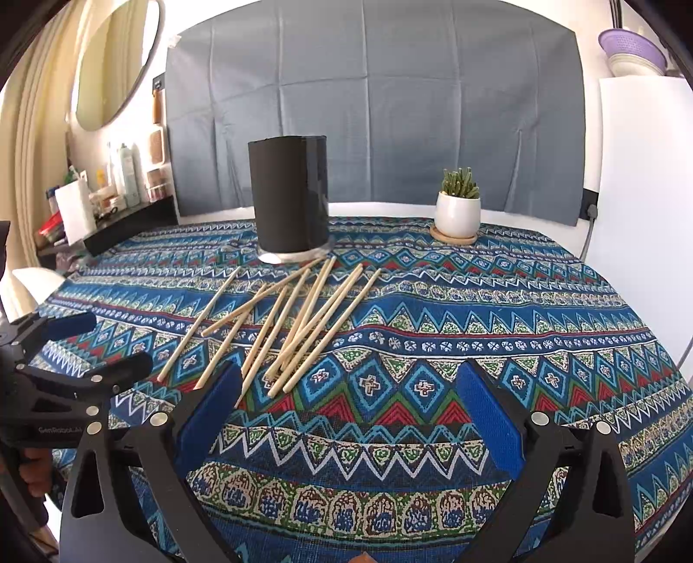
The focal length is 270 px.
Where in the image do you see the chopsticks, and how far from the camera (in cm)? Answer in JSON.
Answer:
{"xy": [298, 322], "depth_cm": 23.0}

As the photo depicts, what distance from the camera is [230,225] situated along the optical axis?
0.520 m

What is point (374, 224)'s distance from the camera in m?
0.472

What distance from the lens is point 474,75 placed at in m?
0.404

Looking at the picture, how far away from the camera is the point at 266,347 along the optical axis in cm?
20.0

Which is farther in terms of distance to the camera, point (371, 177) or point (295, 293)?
point (371, 177)

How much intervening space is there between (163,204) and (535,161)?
1.017m

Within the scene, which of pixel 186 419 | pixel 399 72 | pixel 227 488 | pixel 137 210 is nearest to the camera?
pixel 186 419

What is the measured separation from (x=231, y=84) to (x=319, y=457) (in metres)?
0.757

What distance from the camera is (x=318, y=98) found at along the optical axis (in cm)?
49.0

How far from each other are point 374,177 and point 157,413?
0.603 meters

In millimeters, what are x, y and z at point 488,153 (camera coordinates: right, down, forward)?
(330, -312, 495)

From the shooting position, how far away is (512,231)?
45.2cm

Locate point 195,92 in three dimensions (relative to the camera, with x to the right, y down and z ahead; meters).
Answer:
(-0.407, -0.534, 0.492)

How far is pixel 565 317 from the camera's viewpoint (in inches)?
8.56

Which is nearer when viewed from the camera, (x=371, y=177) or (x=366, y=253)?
(x=366, y=253)

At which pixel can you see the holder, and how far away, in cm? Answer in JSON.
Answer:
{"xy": [288, 195], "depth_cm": 30.8}

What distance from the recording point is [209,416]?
7.6 cm

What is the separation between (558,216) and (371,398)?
71.1 centimetres
